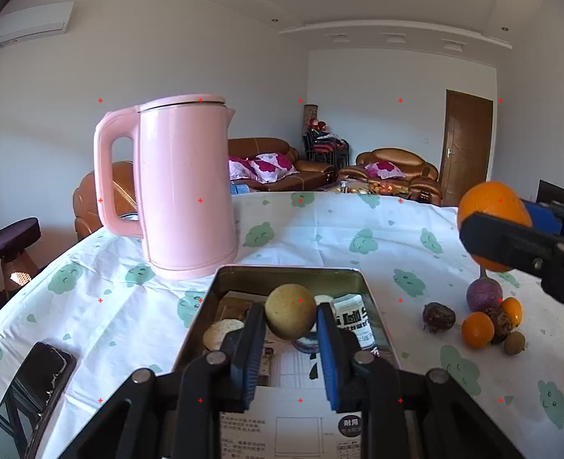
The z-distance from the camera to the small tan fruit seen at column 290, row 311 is 10.6 cm.
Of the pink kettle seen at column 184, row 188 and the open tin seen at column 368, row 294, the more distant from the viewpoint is the pink kettle.
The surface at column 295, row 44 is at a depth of 364.2 cm.
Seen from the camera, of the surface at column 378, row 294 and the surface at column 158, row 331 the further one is the surface at column 378, row 294.
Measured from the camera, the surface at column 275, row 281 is 25.7 cm away.
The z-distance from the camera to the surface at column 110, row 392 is 13.4 cm.
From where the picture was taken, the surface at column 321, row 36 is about 327.7 cm away.
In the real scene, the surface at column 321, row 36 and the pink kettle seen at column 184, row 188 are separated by 449.2 cm, point to point.
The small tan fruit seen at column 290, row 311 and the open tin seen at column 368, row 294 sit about 13.0 cm from each other.
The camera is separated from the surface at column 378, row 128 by 388.7 cm.
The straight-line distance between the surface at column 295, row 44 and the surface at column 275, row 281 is 485.4 cm.
